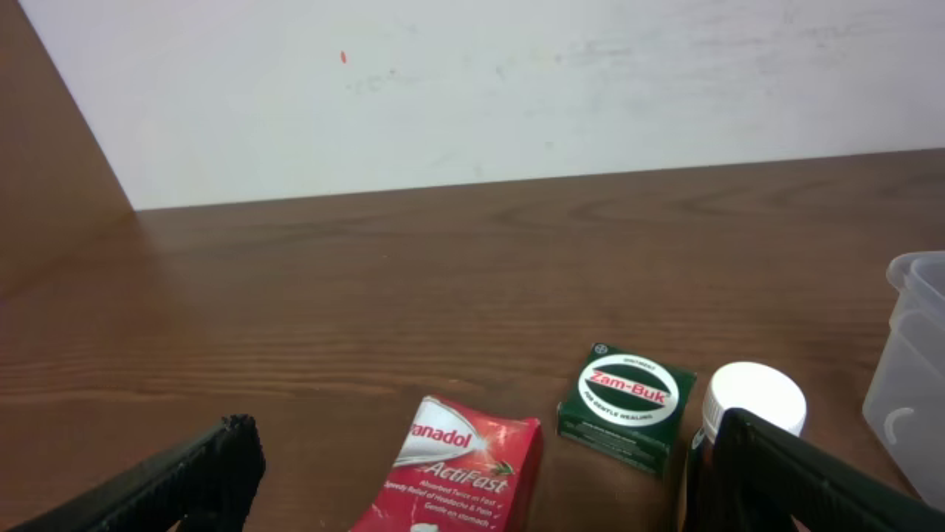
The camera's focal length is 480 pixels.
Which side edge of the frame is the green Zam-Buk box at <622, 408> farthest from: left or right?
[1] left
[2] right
1
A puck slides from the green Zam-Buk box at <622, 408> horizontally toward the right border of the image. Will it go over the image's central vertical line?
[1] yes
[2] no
2
